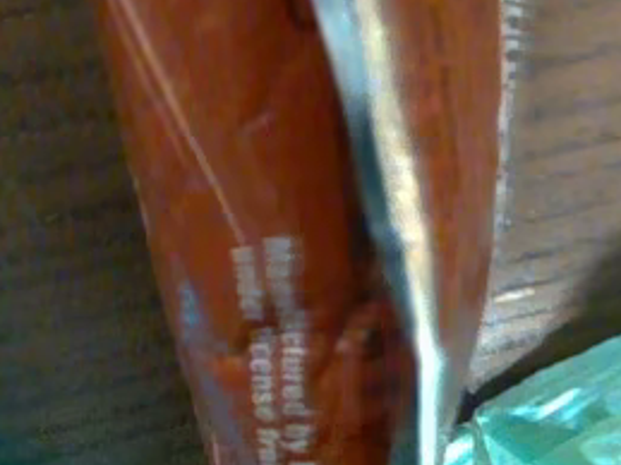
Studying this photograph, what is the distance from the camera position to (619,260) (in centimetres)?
8.9

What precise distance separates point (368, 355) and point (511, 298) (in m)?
0.037

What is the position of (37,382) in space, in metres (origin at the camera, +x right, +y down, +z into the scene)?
(-0.030, 0.017, 0.086)

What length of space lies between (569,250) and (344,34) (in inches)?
1.83

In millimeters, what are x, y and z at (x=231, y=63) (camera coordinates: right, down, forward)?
(-5, -11, 53)

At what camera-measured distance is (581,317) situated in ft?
0.301

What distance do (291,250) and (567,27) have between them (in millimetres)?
43

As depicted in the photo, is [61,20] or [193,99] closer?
[193,99]

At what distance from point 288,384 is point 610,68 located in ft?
0.163

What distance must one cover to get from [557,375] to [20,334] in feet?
0.203

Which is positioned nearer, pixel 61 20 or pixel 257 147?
pixel 257 147

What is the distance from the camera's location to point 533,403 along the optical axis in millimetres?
92

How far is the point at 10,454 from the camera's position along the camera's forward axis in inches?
3.47

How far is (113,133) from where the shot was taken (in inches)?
3.09

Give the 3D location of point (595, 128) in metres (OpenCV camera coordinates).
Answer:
(0.031, -0.011, 0.083)

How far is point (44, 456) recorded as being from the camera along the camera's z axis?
0.291 feet

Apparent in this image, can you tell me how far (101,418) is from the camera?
8.8cm

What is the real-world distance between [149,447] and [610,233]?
0.191ft

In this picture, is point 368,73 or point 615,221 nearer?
point 368,73

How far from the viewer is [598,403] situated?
0.298ft

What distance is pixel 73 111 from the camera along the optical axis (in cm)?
7.8
